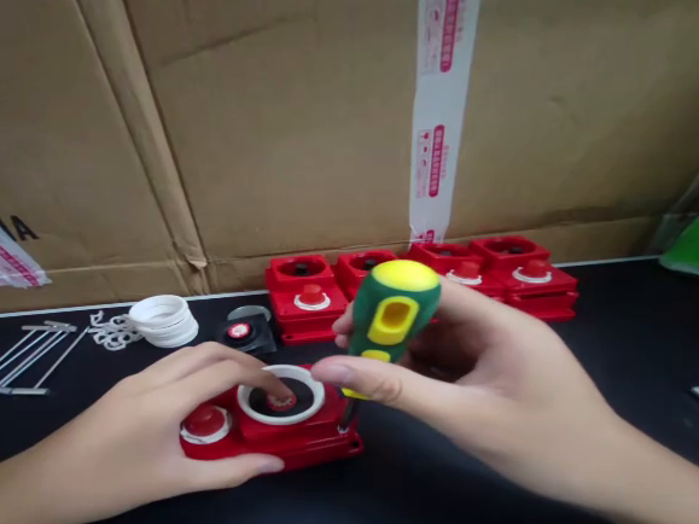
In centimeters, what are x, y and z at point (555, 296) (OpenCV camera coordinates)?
(19.6, 4.7, 40.0)

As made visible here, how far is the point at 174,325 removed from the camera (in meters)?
0.327

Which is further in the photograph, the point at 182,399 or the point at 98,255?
the point at 98,255

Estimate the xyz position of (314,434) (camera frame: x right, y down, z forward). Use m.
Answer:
(-0.019, 0.134, 0.205)

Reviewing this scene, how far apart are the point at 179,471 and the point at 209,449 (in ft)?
0.115

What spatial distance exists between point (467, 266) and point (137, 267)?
13.56 inches

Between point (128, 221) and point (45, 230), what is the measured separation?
0.265ft

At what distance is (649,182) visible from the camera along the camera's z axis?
492 mm

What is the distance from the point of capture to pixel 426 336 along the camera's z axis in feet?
0.605

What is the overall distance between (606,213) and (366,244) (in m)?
0.280

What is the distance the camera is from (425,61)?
348 millimetres

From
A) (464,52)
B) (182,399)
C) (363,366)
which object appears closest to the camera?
(363,366)

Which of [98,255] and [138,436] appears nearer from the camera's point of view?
[138,436]

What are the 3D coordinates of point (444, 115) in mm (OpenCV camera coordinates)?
(78, -165, 384)

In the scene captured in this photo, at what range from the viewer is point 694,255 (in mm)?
492

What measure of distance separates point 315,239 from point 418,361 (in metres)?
0.269

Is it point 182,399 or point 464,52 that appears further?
point 464,52

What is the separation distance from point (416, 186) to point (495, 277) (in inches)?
5.63

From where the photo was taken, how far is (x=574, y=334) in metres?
0.379

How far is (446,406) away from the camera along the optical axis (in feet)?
0.447

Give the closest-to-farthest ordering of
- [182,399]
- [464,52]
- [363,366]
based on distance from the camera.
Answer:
[363,366] → [182,399] → [464,52]

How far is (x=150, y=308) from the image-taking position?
1.063 feet

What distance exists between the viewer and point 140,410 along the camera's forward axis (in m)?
0.161
